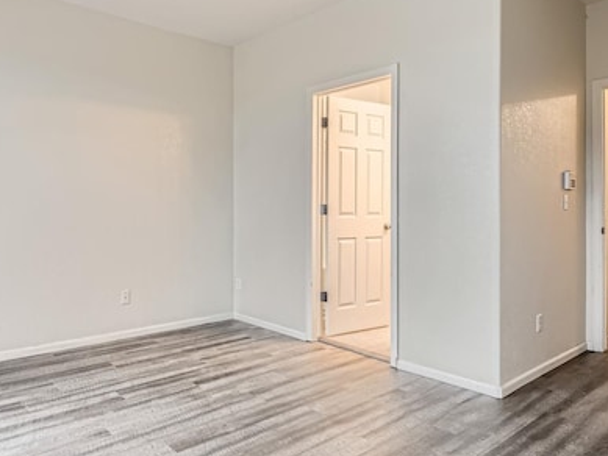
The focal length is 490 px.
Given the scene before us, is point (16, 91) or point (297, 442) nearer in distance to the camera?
point (297, 442)

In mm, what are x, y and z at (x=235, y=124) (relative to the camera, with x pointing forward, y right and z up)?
(4833, -701, 1044)

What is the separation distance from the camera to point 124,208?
4032 millimetres

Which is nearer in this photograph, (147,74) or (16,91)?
(16,91)

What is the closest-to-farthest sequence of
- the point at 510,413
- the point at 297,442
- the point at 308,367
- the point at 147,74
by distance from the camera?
the point at 297,442 → the point at 510,413 → the point at 308,367 → the point at 147,74

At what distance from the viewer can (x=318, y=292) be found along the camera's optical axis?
423 centimetres

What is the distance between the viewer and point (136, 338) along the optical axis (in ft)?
13.4

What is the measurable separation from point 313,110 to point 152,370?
2406 mm

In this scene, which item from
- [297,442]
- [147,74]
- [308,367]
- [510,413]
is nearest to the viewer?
[297,442]

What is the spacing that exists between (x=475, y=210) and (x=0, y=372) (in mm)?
3291

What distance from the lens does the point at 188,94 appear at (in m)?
4.47

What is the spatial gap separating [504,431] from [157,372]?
2.11 m

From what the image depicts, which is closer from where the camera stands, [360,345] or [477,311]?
[477,311]

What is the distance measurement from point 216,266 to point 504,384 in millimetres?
2672

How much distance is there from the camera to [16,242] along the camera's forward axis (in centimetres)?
342

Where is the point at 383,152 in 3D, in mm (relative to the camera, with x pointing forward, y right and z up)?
(4713, 732, 720)

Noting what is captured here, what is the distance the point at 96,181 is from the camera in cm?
384

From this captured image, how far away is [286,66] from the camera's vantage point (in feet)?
14.1

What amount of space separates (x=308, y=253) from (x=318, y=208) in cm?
39

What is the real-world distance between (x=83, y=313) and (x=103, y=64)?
2.04 meters

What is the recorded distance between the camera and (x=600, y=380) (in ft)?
11.4

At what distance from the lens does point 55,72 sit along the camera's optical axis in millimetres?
3569

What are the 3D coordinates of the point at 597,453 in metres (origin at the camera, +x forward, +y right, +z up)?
(2.45, 1.33, -1.03)
